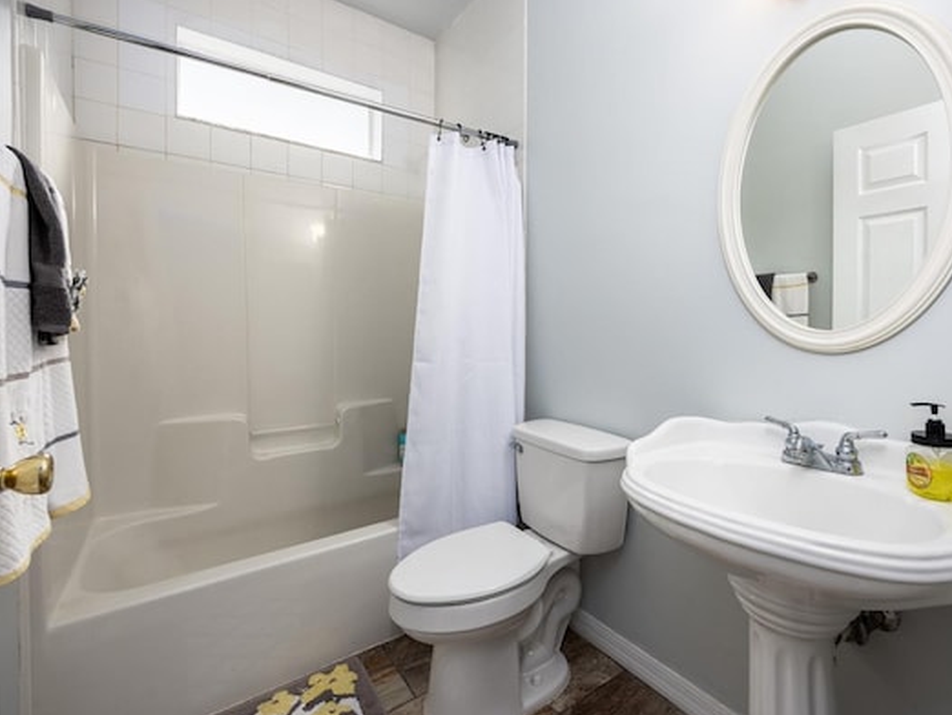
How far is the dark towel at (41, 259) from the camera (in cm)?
83.2
